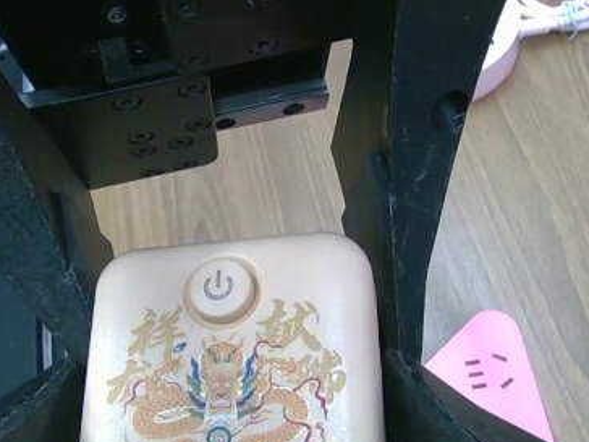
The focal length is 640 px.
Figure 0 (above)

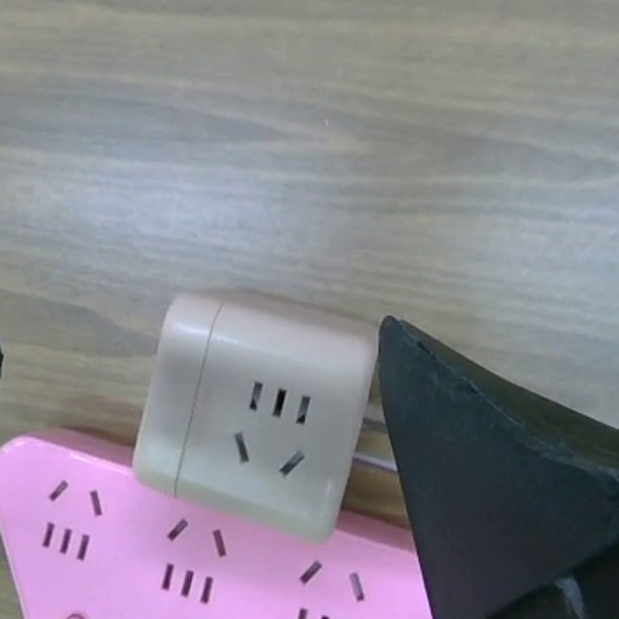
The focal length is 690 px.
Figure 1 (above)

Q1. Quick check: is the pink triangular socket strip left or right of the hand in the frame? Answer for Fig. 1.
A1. Left

